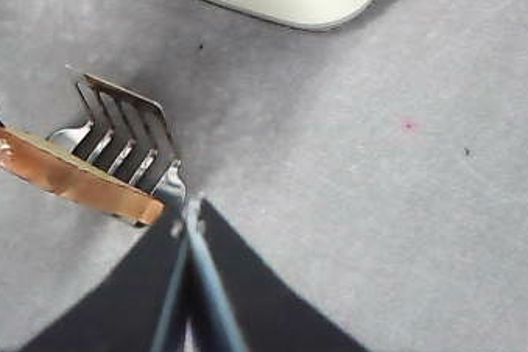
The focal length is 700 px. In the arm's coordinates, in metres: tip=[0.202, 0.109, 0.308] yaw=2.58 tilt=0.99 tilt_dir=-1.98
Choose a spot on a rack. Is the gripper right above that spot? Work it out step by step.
Rack: pixel (122, 125)
Going straight down, the gripper lands: below the picture
Gap right in the picture ~ -0.112 m
Gap up in the picture ~ 0.208 m
Picture right, in the arm's axes = (cos(yaw), sin(yaw)) = (cos(2.58), sin(2.58)) = (-0.846, 0.533)
Picture up, in the arm's axes = (-sin(yaw), cos(yaw)) = (-0.533, -0.846)
Move = gap right * picture right + gap up * picture up = -0.112 * (-0.846, 0.533) + 0.208 * (-0.533, -0.846) = (-0.016, -0.236) m
Goal = tip + move = (0.202, 0.109) + (-0.016, -0.236) = (0.186, -0.127) m
Length of the move = sqrt((-0.016)**2 + (-0.236)**2) = 0.237 m
Lined up (within 0.02 m)? 0.237 >= 0.02, so no
